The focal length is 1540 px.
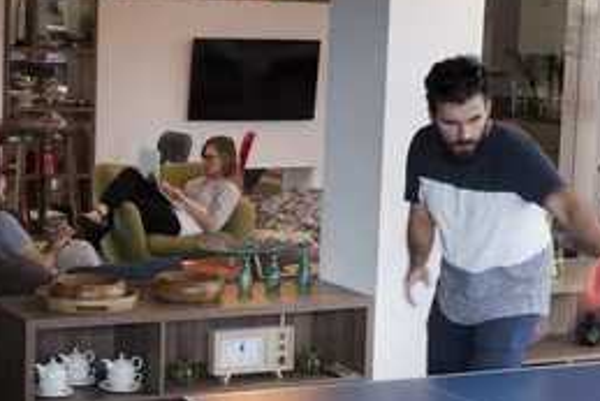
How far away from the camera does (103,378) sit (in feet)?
20.7

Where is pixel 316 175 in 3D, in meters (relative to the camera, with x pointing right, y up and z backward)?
(0.16, 0.25, -14.92)

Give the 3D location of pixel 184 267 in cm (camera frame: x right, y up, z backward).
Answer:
(-52, -30, -683)

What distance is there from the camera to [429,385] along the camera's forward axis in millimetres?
4438

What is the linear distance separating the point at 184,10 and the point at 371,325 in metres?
7.49

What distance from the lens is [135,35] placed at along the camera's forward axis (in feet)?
43.6

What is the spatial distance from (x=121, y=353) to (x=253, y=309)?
1.96ft

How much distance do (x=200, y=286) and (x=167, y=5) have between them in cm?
755

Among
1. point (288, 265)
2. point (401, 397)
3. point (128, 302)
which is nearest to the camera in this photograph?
point (401, 397)

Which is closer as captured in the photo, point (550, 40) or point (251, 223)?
point (251, 223)

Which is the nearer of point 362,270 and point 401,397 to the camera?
point 401,397

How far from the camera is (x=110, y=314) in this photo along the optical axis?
19.7 ft

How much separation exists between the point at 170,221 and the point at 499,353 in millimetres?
4606

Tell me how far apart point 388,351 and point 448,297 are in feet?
5.16

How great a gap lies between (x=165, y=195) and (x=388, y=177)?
333cm

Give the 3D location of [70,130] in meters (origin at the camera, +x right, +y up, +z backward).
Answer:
(-1.94, 0.59, -13.00)

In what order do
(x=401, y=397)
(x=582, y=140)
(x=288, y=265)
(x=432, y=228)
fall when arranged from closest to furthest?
(x=401, y=397) < (x=432, y=228) < (x=288, y=265) < (x=582, y=140)

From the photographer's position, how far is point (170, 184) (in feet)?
35.1

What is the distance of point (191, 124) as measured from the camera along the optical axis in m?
13.7

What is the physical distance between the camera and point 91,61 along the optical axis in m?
13.2

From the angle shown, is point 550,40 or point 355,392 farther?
point 550,40

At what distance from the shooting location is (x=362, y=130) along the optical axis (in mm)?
6429

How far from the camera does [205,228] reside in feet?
31.1
